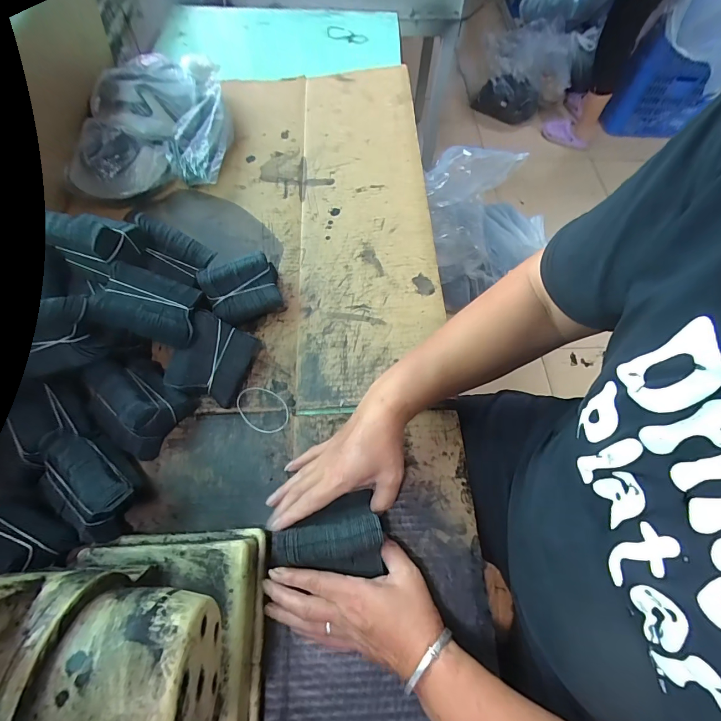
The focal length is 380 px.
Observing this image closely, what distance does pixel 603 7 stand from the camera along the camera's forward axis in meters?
1.773

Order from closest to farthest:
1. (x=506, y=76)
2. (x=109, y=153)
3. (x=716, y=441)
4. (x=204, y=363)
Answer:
1. (x=716, y=441)
2. (x=204, y=363)
3. (x=109, y=153)
4. (x=506, y=76)

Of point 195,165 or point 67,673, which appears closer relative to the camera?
point 67,673

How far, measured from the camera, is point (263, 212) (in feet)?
1.962

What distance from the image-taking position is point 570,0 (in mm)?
1767

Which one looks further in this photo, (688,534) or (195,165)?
(195,165)

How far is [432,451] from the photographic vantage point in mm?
438

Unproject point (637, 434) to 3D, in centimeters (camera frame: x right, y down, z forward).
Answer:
(15.4, 4.1, 21.1)

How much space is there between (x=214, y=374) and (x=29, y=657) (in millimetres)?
279

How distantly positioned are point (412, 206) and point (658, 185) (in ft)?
1.291

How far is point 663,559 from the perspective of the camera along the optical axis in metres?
0.197

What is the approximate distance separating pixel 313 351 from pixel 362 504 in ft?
0.651

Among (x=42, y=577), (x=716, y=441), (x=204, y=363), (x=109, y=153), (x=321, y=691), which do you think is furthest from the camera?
(x=109, y=153)

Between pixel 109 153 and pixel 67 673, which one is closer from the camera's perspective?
pixel 67 673

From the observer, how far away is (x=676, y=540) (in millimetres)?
194

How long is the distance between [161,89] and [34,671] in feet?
2.543

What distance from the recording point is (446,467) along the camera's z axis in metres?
0.430

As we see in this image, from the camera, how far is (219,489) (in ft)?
1.373

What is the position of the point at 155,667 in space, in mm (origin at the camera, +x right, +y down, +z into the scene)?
(-107, 160, 199)

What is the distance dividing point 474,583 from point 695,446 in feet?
0.880

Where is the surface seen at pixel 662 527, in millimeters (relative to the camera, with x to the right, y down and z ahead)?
(160, 88, 201)

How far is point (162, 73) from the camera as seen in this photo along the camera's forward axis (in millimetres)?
656

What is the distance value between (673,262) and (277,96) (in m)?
0.760
